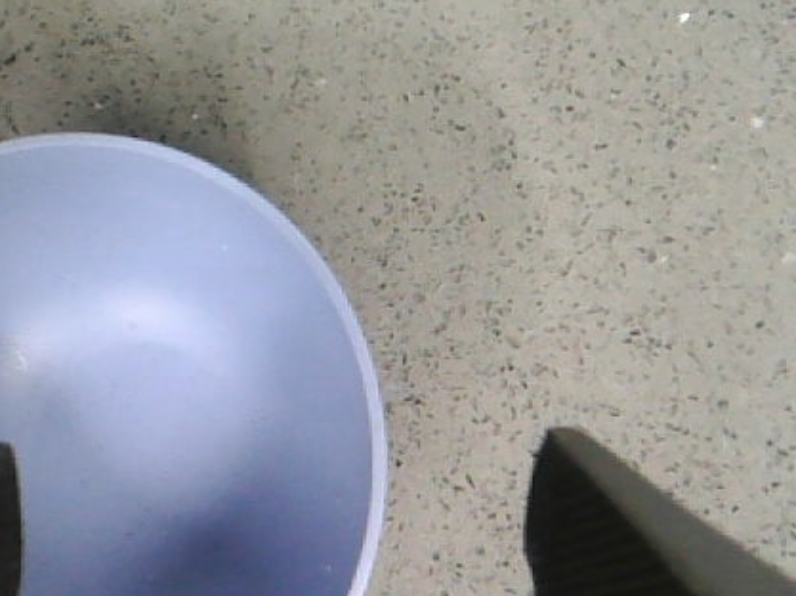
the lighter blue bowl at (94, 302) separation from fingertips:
6.7 inches
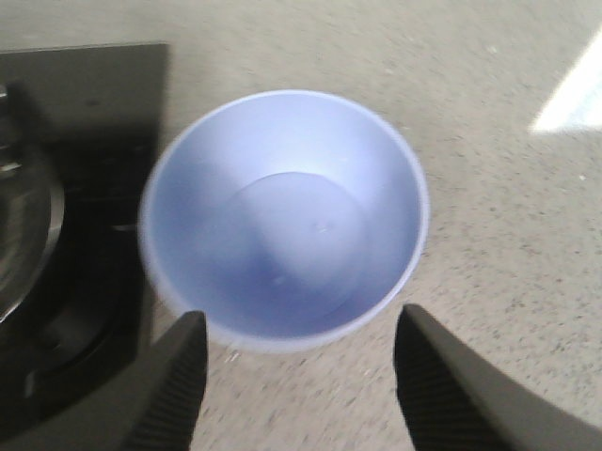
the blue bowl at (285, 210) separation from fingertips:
7.7 inches
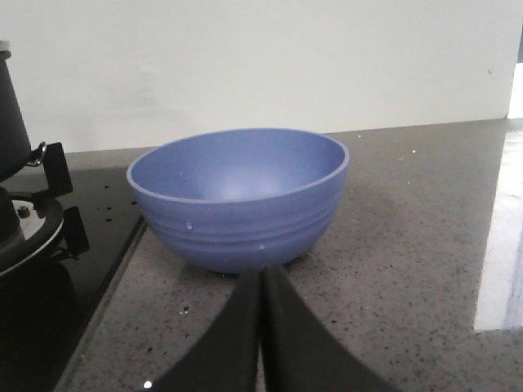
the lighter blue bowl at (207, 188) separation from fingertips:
8.9 inches
